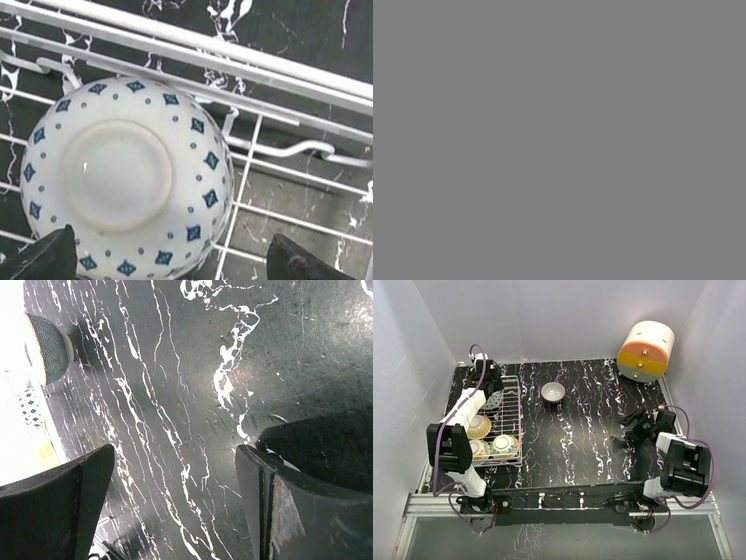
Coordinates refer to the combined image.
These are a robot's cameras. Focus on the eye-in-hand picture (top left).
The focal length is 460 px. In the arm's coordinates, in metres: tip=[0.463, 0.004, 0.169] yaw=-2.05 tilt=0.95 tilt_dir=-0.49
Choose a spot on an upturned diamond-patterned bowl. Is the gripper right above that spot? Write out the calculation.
Upturned diamond-patterned bowl: at (119, 177)
Going straight down, the gripper lands at: (169, 237)
Error right in the picture ≈ -0.023 m
Error up in the picture ≈ 0.027 m
Picture right, in the arm's axes = (cos(yaw), sin(yaw)) = (cos(-2.05), sin(-2.05)) = (-0.461, -0.887)
Picture up, in the arm's axes = (-sin(yaw), cos(yaw)) = (0.887, -0.461)
Move = error right × picture right + error up × picture up = -0.023 × (-0.461, -0.887) + 0.027 × (0.887, -0.461) = (0.035, 0.008) m
Goal = tip + move = (0.463, 0.004) + (0.035, 0.008) = (0.498, 0.012) m
Length of the move = √(0.035² + 0.008²) = 0.036 m
Lined up (within 0.02 m)? 0.036 ≥ 0.02, so no
